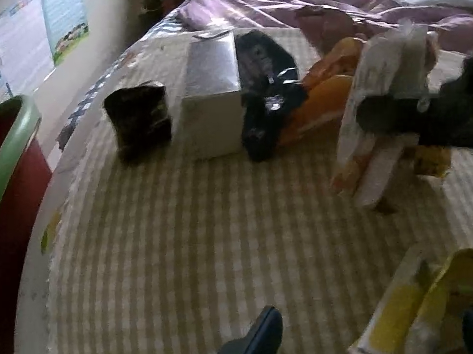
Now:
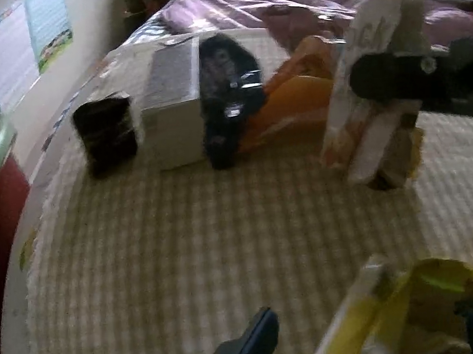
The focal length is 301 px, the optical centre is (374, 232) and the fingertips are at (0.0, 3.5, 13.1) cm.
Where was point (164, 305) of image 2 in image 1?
[199, 290]
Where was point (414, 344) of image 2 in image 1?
[449, 330]
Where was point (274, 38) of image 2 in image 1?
[306, 39]
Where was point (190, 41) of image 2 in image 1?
[225, 35]
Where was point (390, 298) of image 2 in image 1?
[430, 286]
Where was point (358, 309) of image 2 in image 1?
[401, 295]
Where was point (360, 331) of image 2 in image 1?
[404, 315]
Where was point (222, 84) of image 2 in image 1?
[258, 80]
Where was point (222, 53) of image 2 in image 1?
[258, 50]
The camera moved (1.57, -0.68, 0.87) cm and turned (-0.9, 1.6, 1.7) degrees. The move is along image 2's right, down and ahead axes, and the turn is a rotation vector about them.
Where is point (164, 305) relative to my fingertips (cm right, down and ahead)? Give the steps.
Same point in image 1: (199, 290)
Lens distortion: too large to triangulate
Depth by eye ≈ 12.3 cm
Right of the camera ≈ -10.8 cm
Down from the camera ≈ 3.7 cm
Offset = (right, down, depth) - fingertips = (-10.8, 3.7, 12.3) - (0.0, 3.5, 13.1) = (-10.8, 0.2, -0.8) cm
Would the fingertips close on that exact spot? no
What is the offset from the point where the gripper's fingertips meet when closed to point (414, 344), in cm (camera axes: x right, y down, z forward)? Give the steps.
Same point in image 1: (449, 330)
Lens distortion: too large to triangulate
Depth by eye ≈ 14.7 cm
Right of the camera ≈ 2.0 cm
Down from the camera ≈ 5.8 cm
Offset = (right, down, depth) - fingertips = (2.0, 5.8, 14.7) - (0.0, 3.5, 13.1) = (2.0, 2.3, 1.6) cm
Would the fingertips close on that exact spot? no
